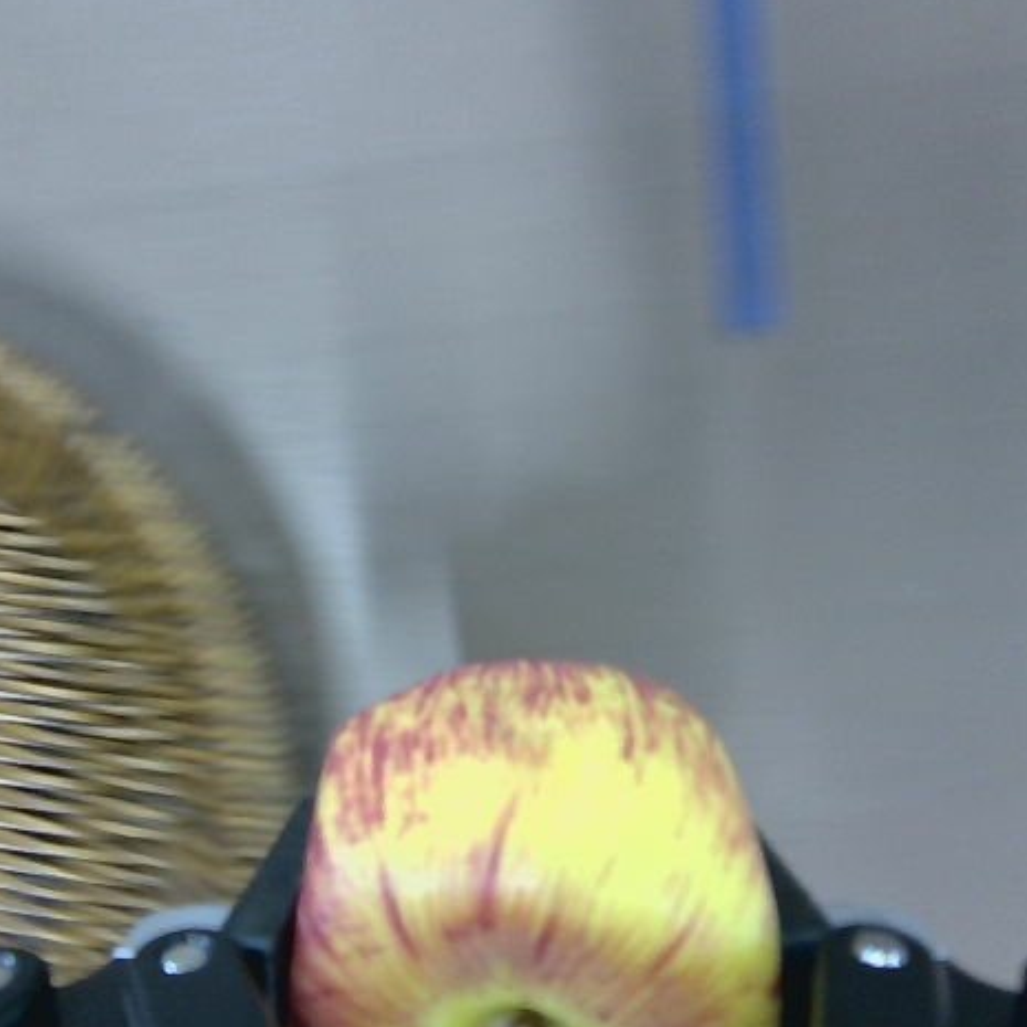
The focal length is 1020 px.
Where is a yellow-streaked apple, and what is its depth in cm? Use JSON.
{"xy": [535, 860], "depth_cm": 10.9}
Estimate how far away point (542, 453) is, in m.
0.239
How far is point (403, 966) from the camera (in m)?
0.109
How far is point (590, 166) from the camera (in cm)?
23.5
